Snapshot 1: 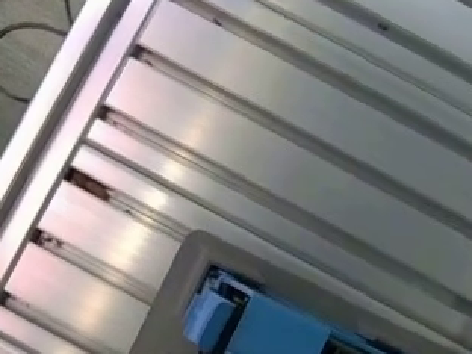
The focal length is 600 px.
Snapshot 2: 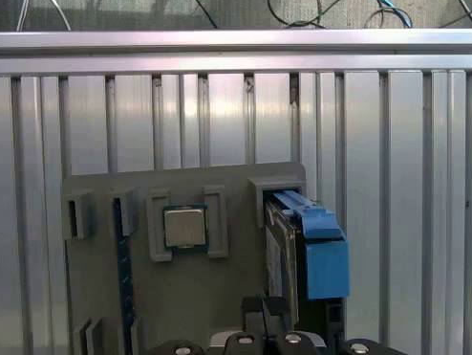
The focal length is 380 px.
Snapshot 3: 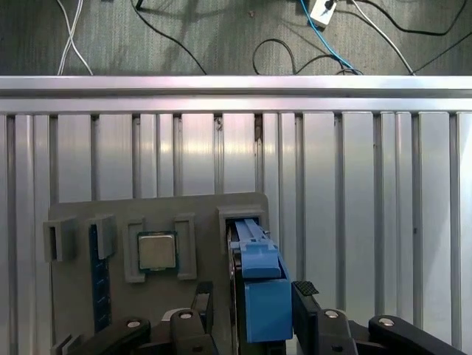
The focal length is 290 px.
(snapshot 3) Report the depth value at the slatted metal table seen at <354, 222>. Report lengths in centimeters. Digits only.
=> 29.2
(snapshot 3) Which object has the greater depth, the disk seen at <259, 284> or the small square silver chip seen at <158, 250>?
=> small square silver chip
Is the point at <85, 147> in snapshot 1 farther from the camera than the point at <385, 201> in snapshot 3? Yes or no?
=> yes
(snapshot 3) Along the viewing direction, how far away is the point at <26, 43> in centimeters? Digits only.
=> 110.0
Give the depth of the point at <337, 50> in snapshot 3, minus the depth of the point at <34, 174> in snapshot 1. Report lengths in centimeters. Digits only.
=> 80.6
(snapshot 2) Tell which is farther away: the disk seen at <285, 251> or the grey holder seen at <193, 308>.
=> grey holder
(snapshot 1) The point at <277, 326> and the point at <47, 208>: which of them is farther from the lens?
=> point at <47, 208>
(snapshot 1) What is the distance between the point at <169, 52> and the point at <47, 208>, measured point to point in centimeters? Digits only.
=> 11.3
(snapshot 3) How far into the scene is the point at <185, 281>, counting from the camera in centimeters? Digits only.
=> 27.4
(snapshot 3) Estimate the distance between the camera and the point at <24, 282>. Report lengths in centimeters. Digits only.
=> 27.9
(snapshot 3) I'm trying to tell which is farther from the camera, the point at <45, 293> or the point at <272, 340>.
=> point at <45, 293>
